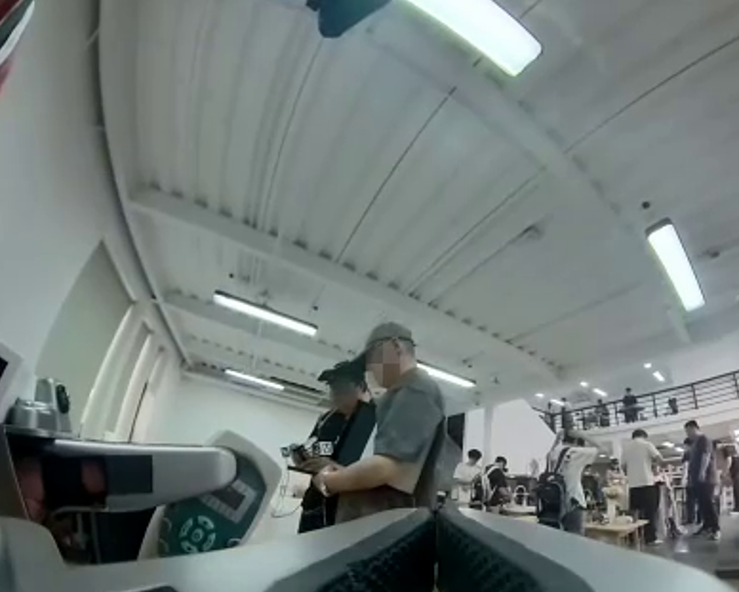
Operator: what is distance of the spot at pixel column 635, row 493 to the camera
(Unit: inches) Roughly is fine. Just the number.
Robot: 76
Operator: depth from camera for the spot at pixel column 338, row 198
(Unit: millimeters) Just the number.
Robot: 2232
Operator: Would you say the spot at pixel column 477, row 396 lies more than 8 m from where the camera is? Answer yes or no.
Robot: no
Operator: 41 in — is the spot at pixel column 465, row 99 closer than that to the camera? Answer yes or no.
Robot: no
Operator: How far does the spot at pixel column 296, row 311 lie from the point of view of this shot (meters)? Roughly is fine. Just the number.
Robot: 3.47
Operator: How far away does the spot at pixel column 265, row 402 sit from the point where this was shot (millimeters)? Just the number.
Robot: 4969
